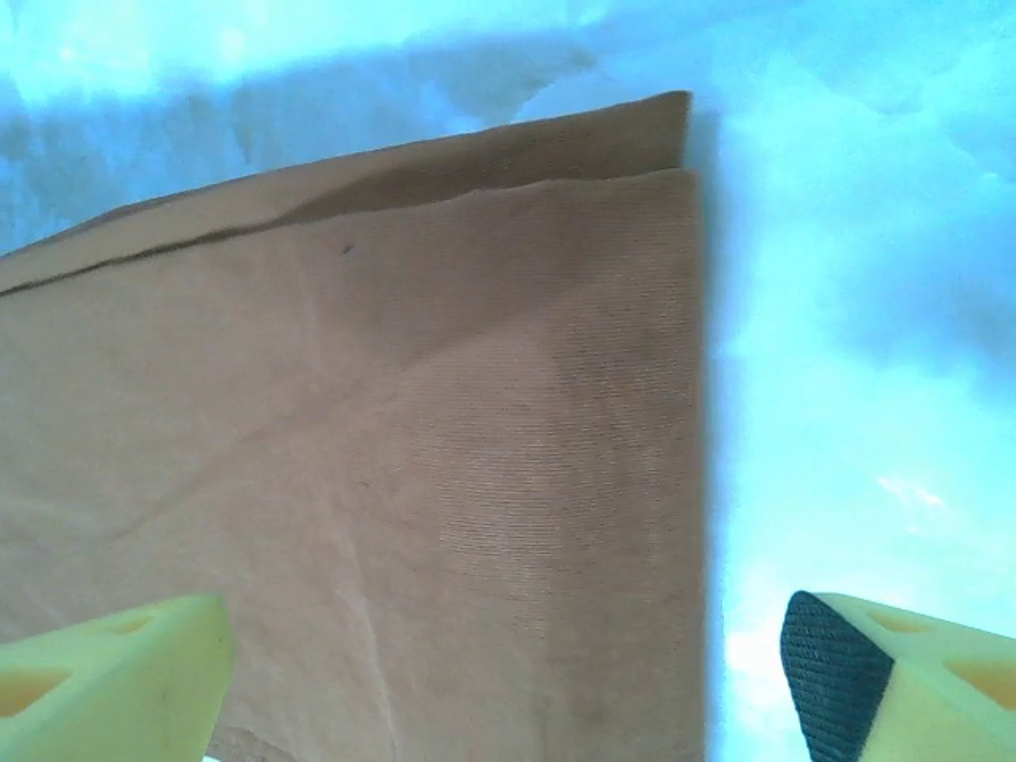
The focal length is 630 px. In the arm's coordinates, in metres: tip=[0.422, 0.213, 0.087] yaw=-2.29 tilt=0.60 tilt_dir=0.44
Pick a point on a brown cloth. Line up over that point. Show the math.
Brown cloth: pixel (372, 397)
Going straight down, the gripper lands at: (661, 481)
Gap right in the image ≈ -0.080 m
Gap up in the image ≈ 0.014 m
Image right, in the arm's axes = (cos(yaw), sin(yaw)) = (cos(-2.29), sin(-2.29)) = (-0.659, -0.752)
Image up, in the arm's axes = (-sin(yaw), cos(yaw)) = (0.752, -0.659)
Move = gap right · image right + gap up · image up = -0.080 · (-0.659, -0.752) + 0.014 · (0.752, -0.659) = (0.063, 0.051) m
Target = tip + move = (0.422, 0.213) + (0.063, 0.051) = (0.485, 0.264) m
Distance to move = √(0.063² + 0.051²) = 0.081 m
Already lined up (within 0.02 m)? 0.081 ≥ 0.02, so no
